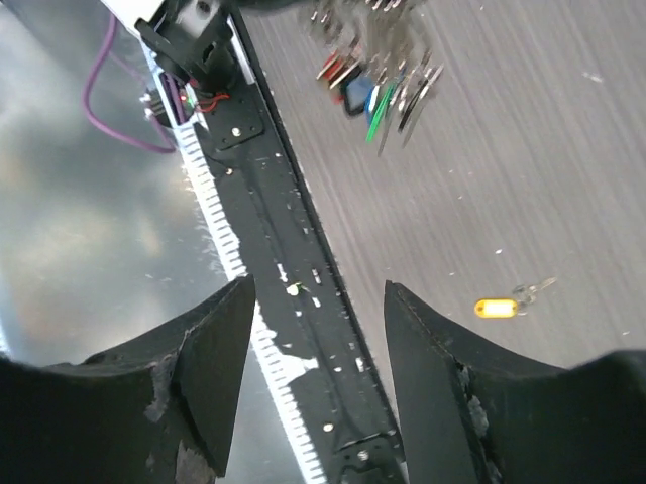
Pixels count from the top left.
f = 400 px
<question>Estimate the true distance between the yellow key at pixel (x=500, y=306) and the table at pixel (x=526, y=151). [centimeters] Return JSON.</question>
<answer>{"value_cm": 19.1}</answer>
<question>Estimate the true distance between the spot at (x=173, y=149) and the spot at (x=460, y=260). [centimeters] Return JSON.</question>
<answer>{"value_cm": 40.0}</answer>
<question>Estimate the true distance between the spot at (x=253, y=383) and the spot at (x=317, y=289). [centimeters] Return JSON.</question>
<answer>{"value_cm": 14.7}</answer>
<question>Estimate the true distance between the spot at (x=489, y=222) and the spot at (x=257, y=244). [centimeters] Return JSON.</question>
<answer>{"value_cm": 28.9}</answer>
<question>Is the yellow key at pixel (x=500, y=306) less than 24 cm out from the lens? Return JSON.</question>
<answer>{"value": false}</answer>
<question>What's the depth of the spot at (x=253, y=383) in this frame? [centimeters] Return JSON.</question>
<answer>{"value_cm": 50.7}</answer>
